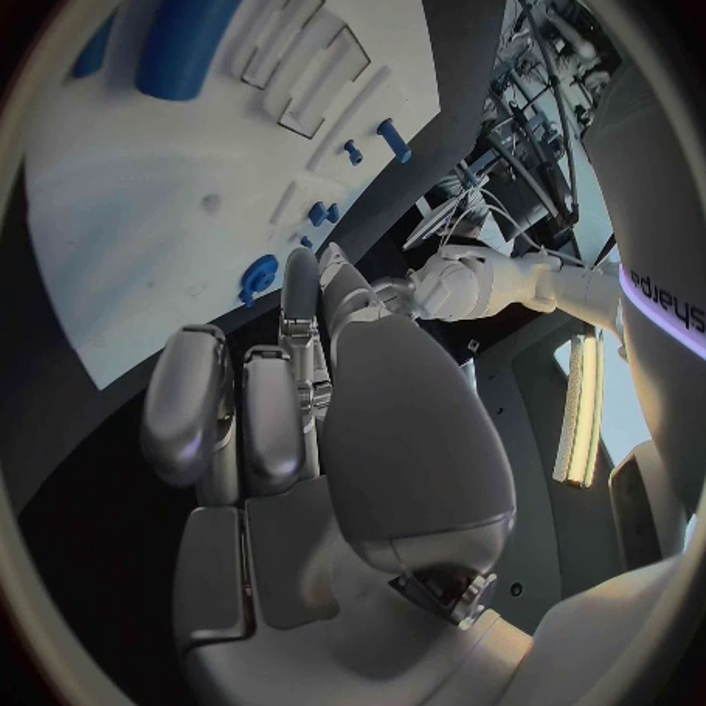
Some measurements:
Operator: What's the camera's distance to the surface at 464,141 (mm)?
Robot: 376 mm.
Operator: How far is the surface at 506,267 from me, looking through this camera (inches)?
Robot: 12.5 in.
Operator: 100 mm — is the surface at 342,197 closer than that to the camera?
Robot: Nope.
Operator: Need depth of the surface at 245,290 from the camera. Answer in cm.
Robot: 27.3 cm.
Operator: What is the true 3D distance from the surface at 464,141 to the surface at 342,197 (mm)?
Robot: 401 mm.
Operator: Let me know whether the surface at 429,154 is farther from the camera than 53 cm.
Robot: Nope.
